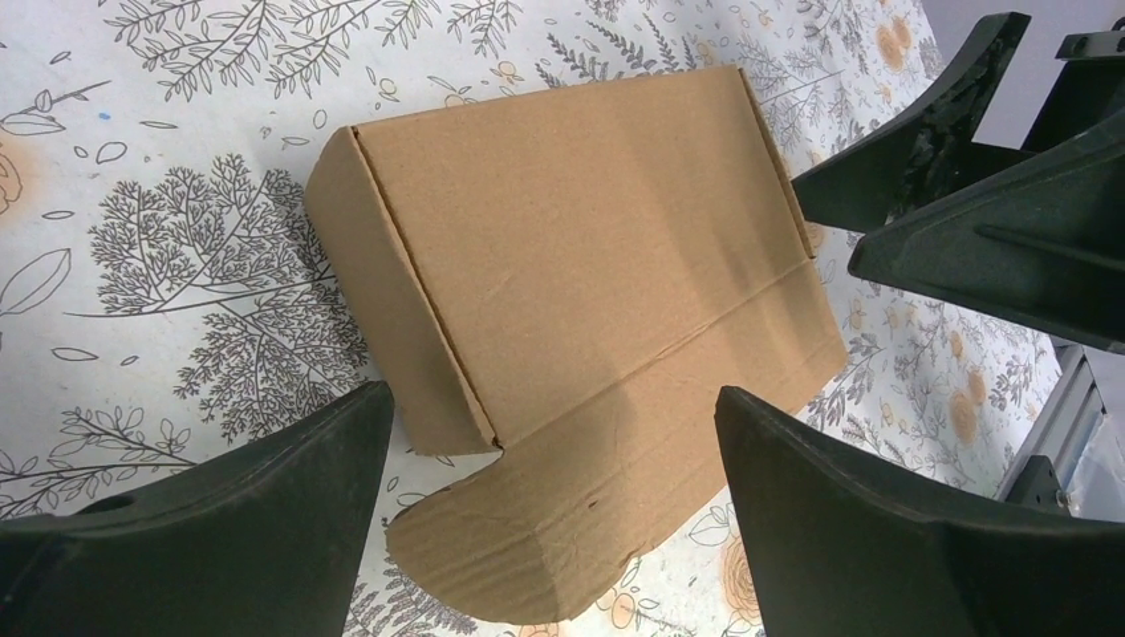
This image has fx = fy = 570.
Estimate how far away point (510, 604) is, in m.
0.152
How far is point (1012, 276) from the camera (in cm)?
17.6
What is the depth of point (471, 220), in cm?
15.8
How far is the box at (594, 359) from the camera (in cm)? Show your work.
True size ~ 14.4 cm
Edges: (531, 94), (641, 553)
Size in pixels = sqrt((641 - 531)**2 + (553 - 94)**2) = 472 px
Distance from the camera = focal length * true size / size in pixels = 570 * 14.4 / 472 = 17.4 cm
